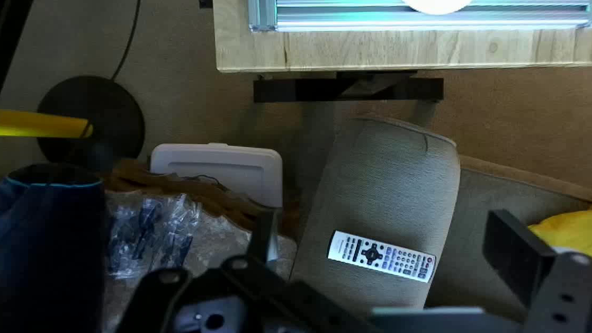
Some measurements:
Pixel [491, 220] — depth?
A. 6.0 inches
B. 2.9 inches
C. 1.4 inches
A.
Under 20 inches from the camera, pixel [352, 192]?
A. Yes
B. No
B.
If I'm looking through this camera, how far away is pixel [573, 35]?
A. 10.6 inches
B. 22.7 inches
B.
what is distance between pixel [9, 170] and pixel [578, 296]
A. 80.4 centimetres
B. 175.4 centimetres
B.
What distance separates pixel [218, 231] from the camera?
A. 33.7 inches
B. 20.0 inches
A.
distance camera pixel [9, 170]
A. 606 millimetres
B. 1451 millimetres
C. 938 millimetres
B.
